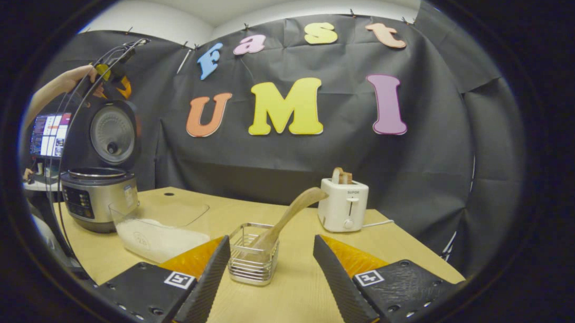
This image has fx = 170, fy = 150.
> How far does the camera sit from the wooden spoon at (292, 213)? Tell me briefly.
Its depth is about 26 centimeters.
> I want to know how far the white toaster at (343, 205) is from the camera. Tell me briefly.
The white toaster at (343, 205) sits about 48 centimeters away.
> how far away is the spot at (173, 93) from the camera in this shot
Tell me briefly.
Close to 101 centimeters.
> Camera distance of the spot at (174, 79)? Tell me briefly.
It's 101 centimeters away.
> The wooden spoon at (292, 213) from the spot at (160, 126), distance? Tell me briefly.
It comes to 123 centimeters.
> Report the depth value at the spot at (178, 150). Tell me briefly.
The spot at (178, 150) sits about 94 centimeters away.
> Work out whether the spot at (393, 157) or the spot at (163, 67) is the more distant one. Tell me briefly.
I'd go with the spot at (163, 67).
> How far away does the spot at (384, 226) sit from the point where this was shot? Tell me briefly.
It's about 52 centimeters away.
